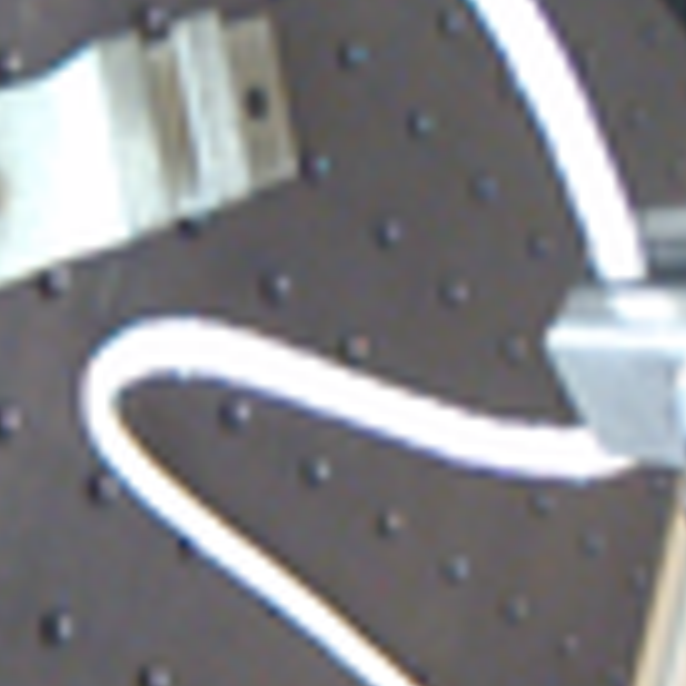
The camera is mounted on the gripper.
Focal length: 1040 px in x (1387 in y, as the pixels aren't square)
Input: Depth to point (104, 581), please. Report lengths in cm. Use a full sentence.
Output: Point (104, 581) appears at a camera distance of 21.8 centimetres.
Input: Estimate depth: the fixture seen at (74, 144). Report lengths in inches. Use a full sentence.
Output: The camera sees the fixture seen at (74, 144) at a depth of 8.1 inches.
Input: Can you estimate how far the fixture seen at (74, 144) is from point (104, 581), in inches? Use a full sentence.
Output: Measured in 3D, the distance from point (104, 581) to the fixture seen at (74, 144) is 2.7 inches.
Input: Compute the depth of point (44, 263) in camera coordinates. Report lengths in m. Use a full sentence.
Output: The z-distance from the camera to point (44, 263) is 0.209 metres.
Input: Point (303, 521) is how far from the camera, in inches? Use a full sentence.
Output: The z-distance from the camera to point (303, 521) is 9.7 inches.
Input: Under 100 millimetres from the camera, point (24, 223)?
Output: no
